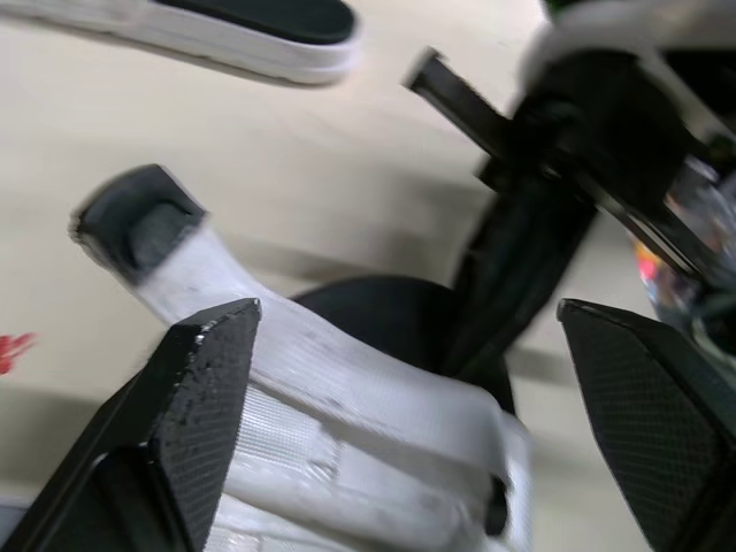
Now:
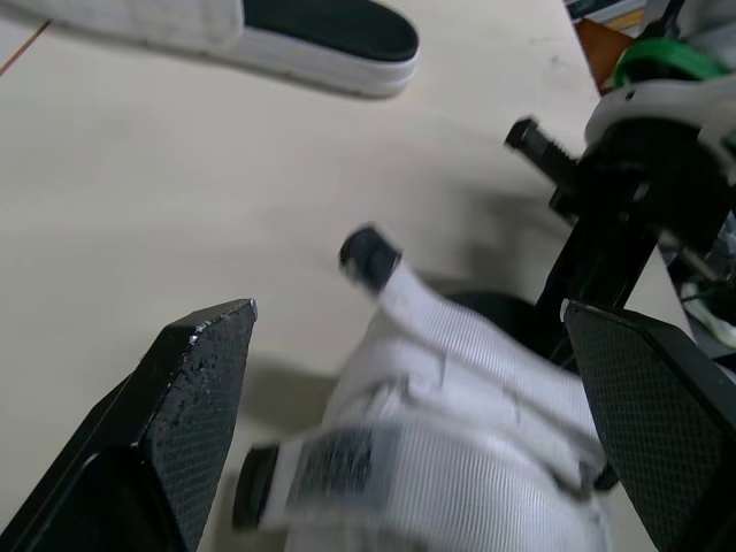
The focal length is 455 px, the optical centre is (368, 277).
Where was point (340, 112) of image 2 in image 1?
[261, 96]
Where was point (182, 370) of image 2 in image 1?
on the gripper
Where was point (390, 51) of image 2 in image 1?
[319, 32]
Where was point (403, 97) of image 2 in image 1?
[339, 86]
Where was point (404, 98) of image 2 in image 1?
[340, 87]
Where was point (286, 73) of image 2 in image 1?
[203, 55]
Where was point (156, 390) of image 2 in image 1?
on the gripper
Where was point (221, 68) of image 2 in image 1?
[128, 48]
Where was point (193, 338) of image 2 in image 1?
on the gripper
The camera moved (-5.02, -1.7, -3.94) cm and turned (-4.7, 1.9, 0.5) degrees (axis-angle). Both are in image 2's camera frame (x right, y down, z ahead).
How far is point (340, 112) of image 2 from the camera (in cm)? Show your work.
In image 1: (261, 96)
Lens distortion: small
With the camera's turn undone = (261, 96) rotated by (4.7, -1.9, -0.5) degrees = (239, 50)
Disparity in x = 239 - 340 = -101 px
Pixels from centre = 239 - 368 = -129 px
Depth = (focal length * move right - pixels from centre * move ahead) / disparity = (455 * (-5.02) - (-129) * (-3.94)) / (-101) = (-2284.1 - 508.26) / (-101) = -2792.36 / (-101) = 27.6 cm
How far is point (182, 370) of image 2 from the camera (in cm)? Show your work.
In image 1: it moves with the camera, so can't triangulate
Estimated depth ~ 6.7 cm
